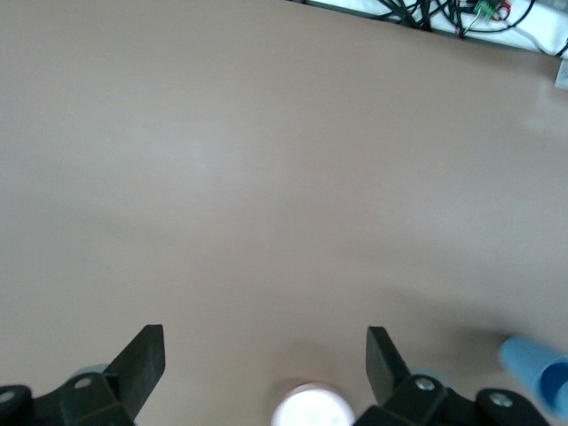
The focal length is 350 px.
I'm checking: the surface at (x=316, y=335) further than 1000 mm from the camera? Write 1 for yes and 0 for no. 0
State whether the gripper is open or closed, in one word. Open
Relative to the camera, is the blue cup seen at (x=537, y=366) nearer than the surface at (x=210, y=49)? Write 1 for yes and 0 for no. 1
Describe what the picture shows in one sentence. Two black gripper fingers reach over a mostly bare beige surface with a blue cup lying at the right, a bright round white object at the bottom, and a tangle of dark cables at the top right.
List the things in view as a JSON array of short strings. ["black gripper fingers", "blue cup", "round white object", "black cables", "beige surface"]
